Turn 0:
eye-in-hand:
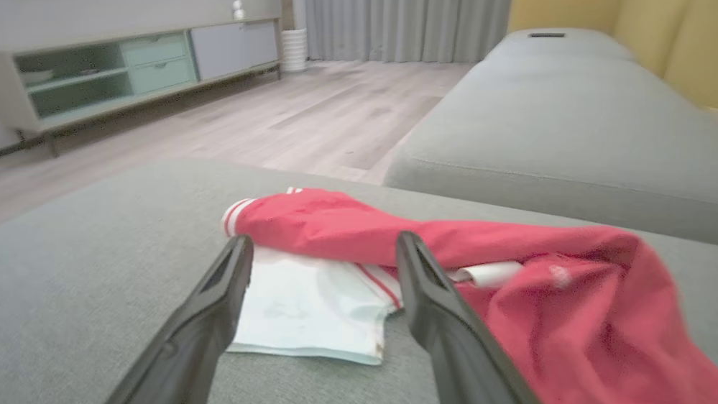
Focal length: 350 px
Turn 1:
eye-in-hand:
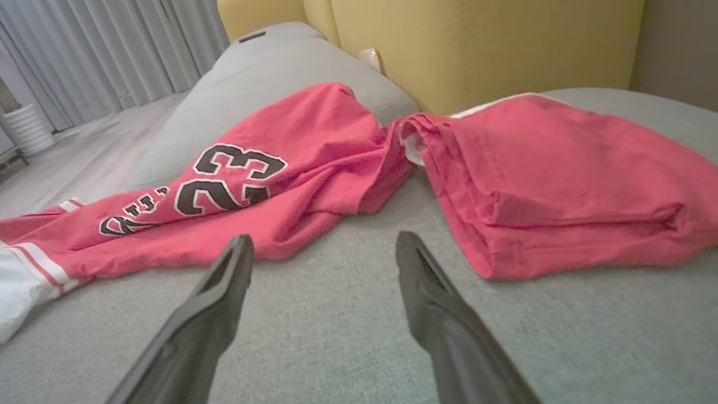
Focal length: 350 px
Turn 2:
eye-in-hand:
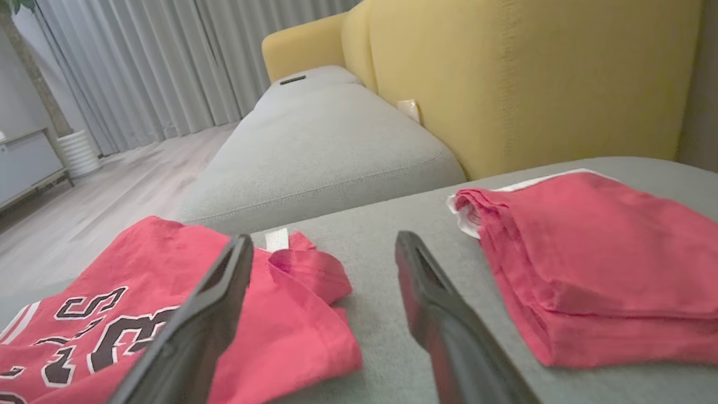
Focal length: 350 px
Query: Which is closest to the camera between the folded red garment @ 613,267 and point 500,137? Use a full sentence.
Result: In the comparison between the folded red garment @ 613,267 and point 500,137, the closer to the camera is the folded red garment @ 613,267.
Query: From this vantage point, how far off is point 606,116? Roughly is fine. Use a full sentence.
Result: As far as I can tell, point 606,116 is 0.6 m from the camera.
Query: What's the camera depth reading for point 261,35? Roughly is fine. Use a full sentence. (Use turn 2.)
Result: From where the picture was taken, point 261,35 is about 3.4 m away.
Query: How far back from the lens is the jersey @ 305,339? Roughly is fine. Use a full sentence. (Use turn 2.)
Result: The jersey @ 305,339 has a depth from the camera of 0.2 m.
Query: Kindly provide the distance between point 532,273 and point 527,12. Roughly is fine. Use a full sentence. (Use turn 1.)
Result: A straight line from point 532,273 to point 527,12 would be 0.5 m long.
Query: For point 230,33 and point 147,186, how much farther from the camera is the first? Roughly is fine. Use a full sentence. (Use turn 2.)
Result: The additional distance from the camera to point 230,33, beyond point 147,186, is 1.2 m.
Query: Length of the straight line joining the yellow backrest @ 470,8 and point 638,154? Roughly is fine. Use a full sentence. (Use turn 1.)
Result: The actual distance between the yellow backrest @ 470,8 and point 638,154 is close to 0.4 m.
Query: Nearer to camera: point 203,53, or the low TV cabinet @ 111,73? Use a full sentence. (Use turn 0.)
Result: Depth-wise, of point 203,53 and the low TV cabinet @ 111,73, the nearer is the low TV cabinet @ 111,73.
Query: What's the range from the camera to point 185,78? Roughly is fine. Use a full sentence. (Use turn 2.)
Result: Point 185,78 has a depth from the camera of 3.4 m.
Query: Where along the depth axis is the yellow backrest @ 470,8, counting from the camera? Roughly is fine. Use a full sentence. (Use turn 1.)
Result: The yellow backrest @ 470,8 appears at a camera distance of 0.5 m.
